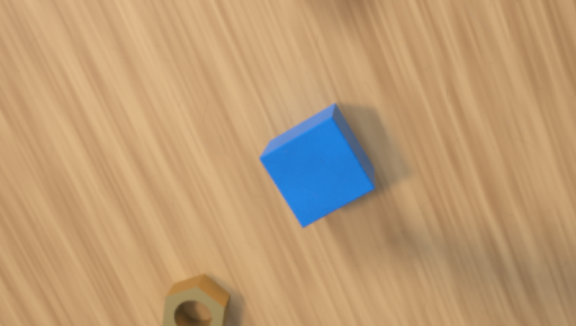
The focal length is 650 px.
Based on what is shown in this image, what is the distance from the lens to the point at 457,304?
0.349 meters

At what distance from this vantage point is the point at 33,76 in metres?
0.343

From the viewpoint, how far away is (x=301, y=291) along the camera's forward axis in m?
0.357

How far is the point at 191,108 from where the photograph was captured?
1.109 feet

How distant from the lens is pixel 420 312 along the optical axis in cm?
35.2

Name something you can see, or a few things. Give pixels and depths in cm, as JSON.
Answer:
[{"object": "cube", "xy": [318, 165], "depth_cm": 29.7}, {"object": "nut", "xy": [190, 325], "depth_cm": 36.1}]

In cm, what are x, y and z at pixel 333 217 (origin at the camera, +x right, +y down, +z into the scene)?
(2.4, 2.9, 34.4)

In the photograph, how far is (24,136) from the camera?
352mm

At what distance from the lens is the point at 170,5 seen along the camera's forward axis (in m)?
0.326

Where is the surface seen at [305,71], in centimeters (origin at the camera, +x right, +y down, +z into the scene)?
(0.9, -4.6, 32.7)

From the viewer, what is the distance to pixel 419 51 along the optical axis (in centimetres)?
31.8
